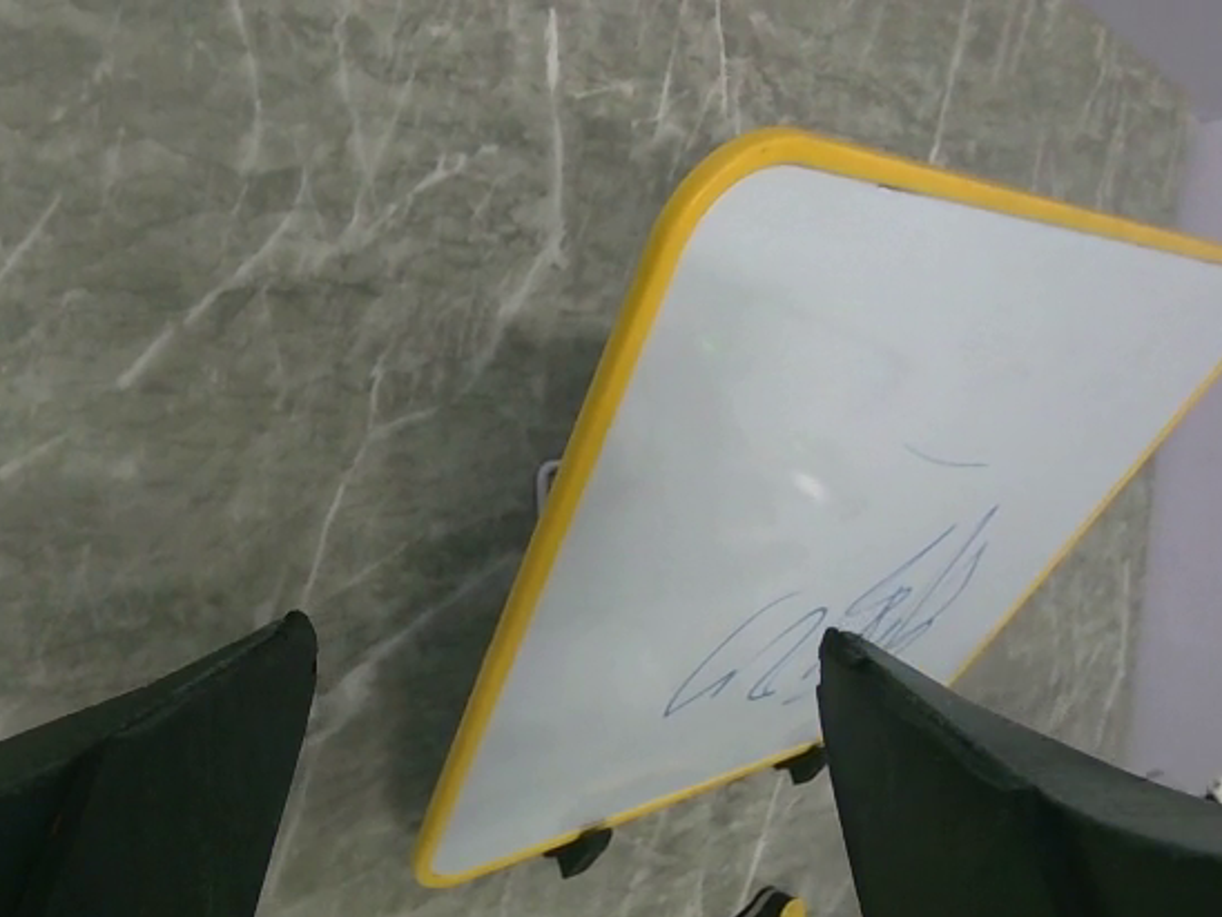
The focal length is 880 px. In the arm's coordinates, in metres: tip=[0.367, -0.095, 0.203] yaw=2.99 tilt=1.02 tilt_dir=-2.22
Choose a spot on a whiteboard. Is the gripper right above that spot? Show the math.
Whiteboard: at (886, 373)
Where the gripper would land: (245, 573)
Error right in the picture ~ 0.127 m
Error up in the picture ~ 0.062 m
Picture right, in the arm's axes = (cos(yaw), sin(yaw)) = (cos(2.99), sin(2.99)) = (-0.989, 0.151)
Picture up, in the arm's axes = (-sin(yaw), cos(yaw)) = (-0.151, -0.989)
Move = error right * picture right + error up * picture up = 0.127 * (-0.989, 0.151) + 0.062 * (-0.151, -0.989) = (-0.135, -0.042) m
New position = tip + move = (0.367, -0.095) + (-0.135, -0.042) = (0.232, -0.137) m
Distance to move = sqrt((-0.135)**2 + (-0.042)**2) = 0.141 m
Lined up (within 0.02 m)? 0.141 >= 0.02, so no
